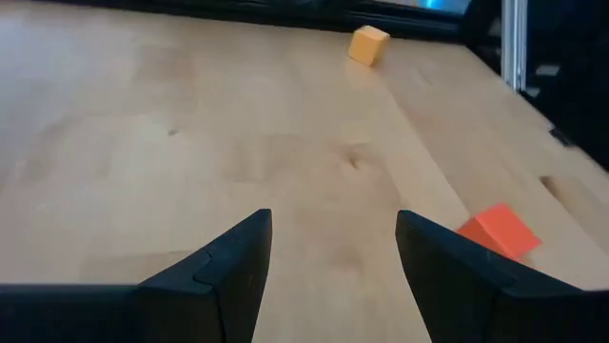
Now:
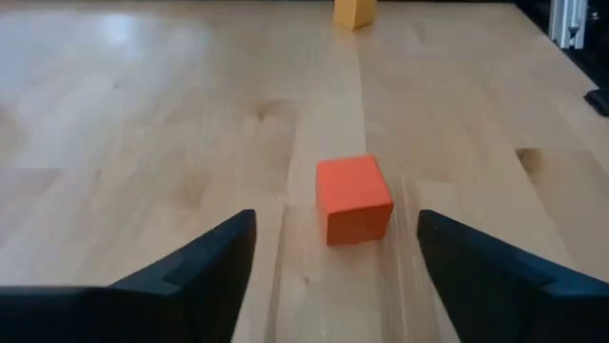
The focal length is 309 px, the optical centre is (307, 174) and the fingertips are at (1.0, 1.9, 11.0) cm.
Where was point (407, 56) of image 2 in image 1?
[424, 94]
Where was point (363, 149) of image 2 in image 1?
[451, 190]
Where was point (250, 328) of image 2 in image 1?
out of view
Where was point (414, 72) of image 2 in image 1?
[438, 111]
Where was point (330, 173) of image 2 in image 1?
[493, 225]
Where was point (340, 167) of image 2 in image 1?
[494, 218]
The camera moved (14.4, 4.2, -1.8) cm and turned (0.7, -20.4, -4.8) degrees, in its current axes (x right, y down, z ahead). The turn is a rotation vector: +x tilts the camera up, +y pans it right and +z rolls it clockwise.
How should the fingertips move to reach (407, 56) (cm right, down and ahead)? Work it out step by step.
In image 1: (424, 94)
Lens distortion: small
Corrected for the turn = (424, 94) rotated by (-0.7, 20.4, 4.8) degrees = (585, 97)
Disparity in x = 585 − 407 = 178 px
Pixels from centre = 585 − 307 = 278 px
Depth = (focal length × move right − pixels from centre × move ahead) / disparity = (309 × 14.4 − 278 × (-1.8)) / 178 = (4449.6 − (-500.4)) / 178 = 4950 / 178 = 27.8 cm
Right of the camera = (x − centre x) × depth / focal length = (407 − 307) × 27.8 / 309 = 9.0 cm
Down from the camera = (y − centre y) × depth / focal length = (56 − 174) × 27.8 / 309 = -10.6 cm
From the fingertips = (right, down, depth) − fingertips = (9.0, -10.6, 27.8) − (1.0, 1.9, 11.0) = (8.0, -12.5, 16.8) cm
Would the fingertips close on that exact spot? no
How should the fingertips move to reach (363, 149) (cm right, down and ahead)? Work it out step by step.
In image 1: (451, 190)
Lens distortion: small
Corrected for the turn = (451, 190) rotated by (-0.7, 20.4, 4.8) degrees = (617, 220)
Disparity in x = 617 − 363 = 254 px
Pixels from centre = 617 − 307 = 310 px
Depth = (focal length × move right − pixels from centre × move ahead) / disparity = (309 × 14.4 − 310 × (-1.8)) / 254 = (4449.6 − (-558)) / 254 = 5007.6 / 254 = 19.7 cm
Right of the camera = (x − centre x) × depth / focal length = (363 − 307) × 19.7 / 309 = 3.6 cm
Down from the camera = (y − centre y) × depth / focal length = (149 − 174) × 19.7 / 309 = -1.6 cm
From the fingertips = (right, down, depth) − fingertips = (3.6, -1.6, 19.7) − (1.0, 1.9, 11.0) = (2.6, -3.5, 8.7) cm
Would the fingertips close on that exact spot? no
